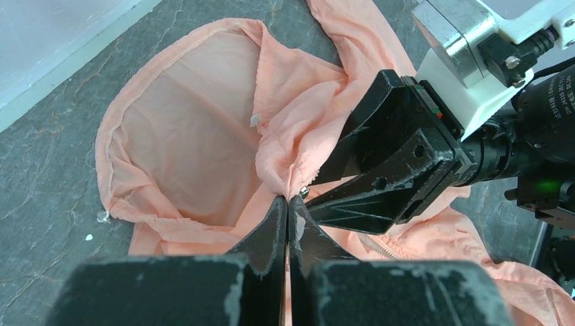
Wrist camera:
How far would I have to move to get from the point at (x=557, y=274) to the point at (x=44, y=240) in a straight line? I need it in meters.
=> 0.73 m
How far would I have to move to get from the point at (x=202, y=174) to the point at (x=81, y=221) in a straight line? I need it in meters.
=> 0.14 m
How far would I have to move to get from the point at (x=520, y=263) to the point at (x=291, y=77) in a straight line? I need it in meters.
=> 0.48 m
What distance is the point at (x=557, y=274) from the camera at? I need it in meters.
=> 0.48 m
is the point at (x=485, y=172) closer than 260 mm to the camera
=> Yep
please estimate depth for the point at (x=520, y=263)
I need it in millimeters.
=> 479 mm
